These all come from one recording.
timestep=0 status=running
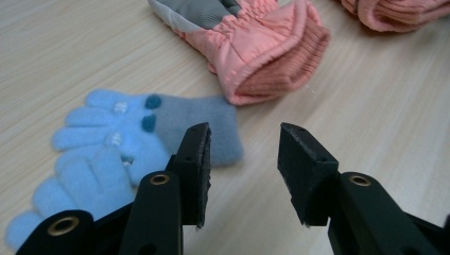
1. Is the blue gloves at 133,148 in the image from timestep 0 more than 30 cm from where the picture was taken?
No
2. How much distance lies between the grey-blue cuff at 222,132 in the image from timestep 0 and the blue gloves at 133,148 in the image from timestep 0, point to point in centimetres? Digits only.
7
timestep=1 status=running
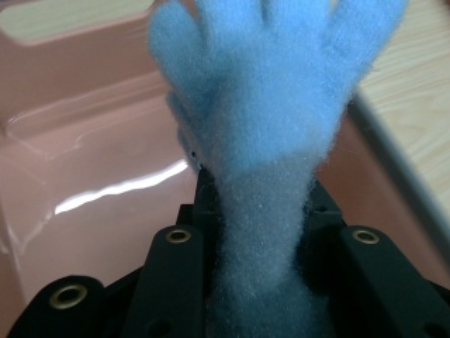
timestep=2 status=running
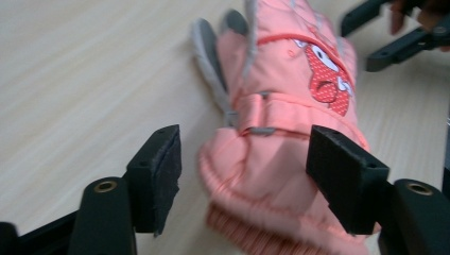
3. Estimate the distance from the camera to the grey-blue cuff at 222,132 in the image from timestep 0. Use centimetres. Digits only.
17
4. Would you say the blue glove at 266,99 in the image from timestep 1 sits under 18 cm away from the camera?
Yes
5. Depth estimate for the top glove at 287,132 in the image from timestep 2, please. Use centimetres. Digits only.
11
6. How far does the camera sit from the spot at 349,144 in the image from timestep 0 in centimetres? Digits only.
17
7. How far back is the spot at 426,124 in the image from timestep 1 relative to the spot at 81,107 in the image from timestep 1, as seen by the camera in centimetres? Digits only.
3
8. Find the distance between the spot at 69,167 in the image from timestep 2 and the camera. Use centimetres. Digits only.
17
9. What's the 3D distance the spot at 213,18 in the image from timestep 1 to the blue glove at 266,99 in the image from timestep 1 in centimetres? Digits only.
3
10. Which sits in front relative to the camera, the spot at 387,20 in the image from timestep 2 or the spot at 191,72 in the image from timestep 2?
spot at 191,72 in the image from timestep 2
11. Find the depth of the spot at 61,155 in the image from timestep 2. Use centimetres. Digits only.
17
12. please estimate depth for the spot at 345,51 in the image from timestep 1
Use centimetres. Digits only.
9
